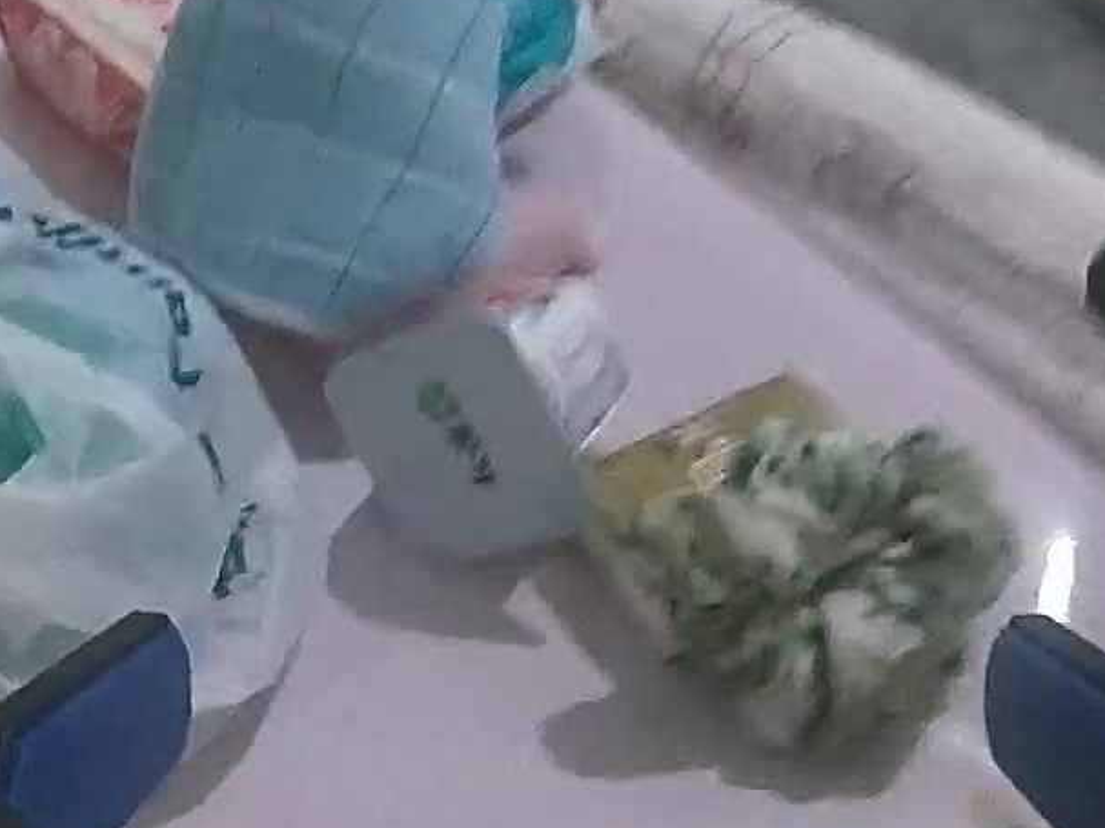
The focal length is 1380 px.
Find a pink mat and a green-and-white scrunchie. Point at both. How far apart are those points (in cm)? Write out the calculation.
Pink mat: at (614, 821), depth ≈ 29.7 cm
Green-and-white scrunchie: at (814, 594), depth ≈ 30.0 cm
Offset across the image ≈ 6.9 cm
Depth offset = 30.0 - 29.7 = 0.3 cm
Straight-line distance = √(offset across the image² + depth offset²) = √(6.9² + 0.3²) = 6.9 cm
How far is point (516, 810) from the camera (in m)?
0.297
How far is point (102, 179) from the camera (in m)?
0.476
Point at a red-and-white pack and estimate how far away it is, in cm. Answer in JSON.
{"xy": [95, 20], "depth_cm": 47.5}
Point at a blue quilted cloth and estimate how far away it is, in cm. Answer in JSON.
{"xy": [323, 111], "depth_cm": 39.8}
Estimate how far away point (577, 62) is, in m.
0.453
